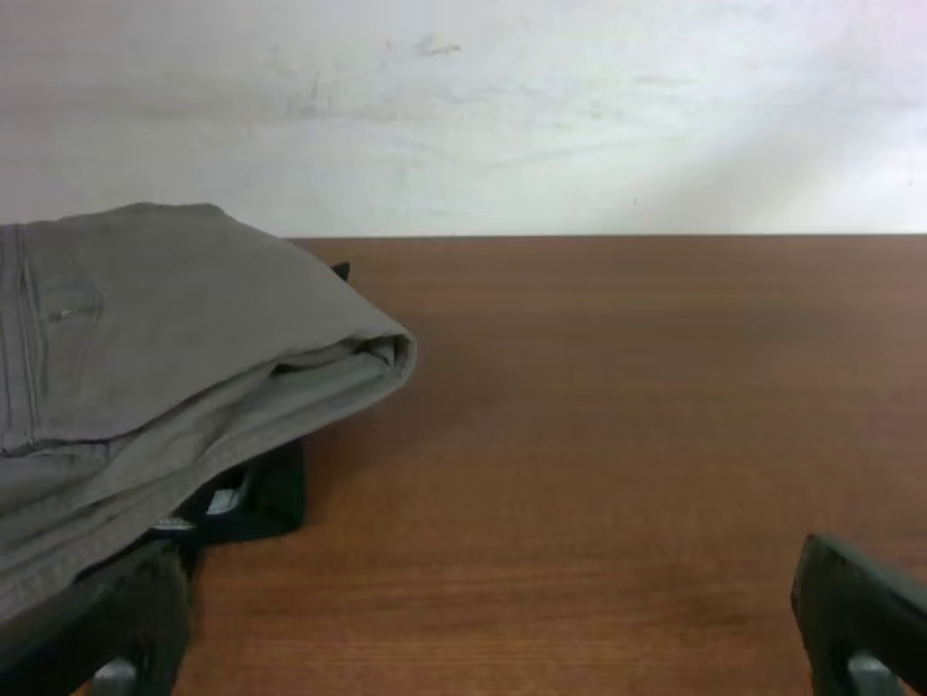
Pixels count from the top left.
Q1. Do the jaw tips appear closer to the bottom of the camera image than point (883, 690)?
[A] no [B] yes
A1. [A] no

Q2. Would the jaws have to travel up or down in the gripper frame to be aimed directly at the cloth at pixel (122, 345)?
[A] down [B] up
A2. [A] down

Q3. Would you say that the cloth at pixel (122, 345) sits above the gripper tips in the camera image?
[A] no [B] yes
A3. [B] yes

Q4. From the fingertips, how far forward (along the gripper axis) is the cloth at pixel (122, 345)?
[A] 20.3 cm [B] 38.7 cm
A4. [A] 20.3 cm

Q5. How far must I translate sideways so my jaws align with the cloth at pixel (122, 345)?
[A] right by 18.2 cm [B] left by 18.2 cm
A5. [B] left by 18.2 cm

